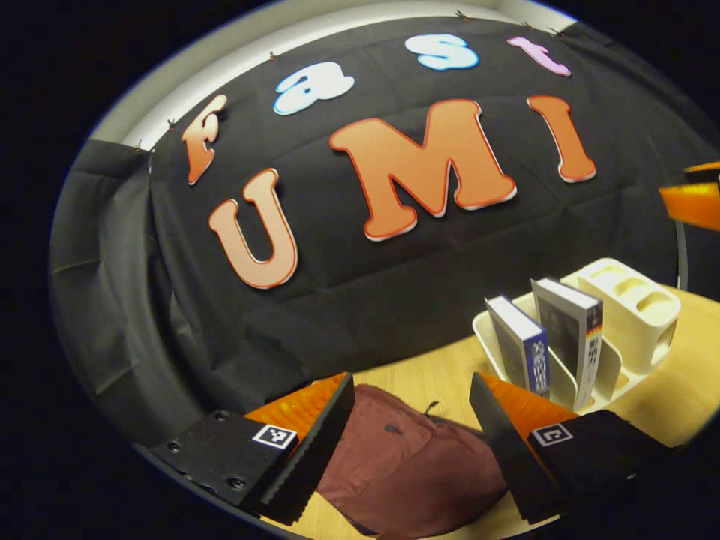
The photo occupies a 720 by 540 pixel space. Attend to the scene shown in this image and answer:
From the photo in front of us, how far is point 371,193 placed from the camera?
500mm

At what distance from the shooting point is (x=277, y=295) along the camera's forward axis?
2.066 ft

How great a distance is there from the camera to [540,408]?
0.222ft

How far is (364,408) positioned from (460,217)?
516 mm

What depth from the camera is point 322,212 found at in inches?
21.31

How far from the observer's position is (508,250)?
20.09 inches

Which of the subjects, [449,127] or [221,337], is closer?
[449,127]

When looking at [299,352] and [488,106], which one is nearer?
[488,106]

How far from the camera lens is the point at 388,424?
35.4 centimetres

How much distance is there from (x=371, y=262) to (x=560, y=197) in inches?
19.97

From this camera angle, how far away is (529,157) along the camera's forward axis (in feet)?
1.31

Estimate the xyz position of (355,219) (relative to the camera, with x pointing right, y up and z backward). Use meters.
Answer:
(-0.013, 0.130, -0.534)

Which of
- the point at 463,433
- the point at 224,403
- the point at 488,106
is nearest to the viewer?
the point at 463,433

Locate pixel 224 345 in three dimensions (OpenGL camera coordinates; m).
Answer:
(-0.480, -0.283, -0.699)

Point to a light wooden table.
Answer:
[698,360]

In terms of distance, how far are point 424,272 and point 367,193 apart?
24.7 centimetres

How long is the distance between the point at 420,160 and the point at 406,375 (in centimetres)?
61.7

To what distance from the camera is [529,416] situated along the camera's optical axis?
0.212 ft
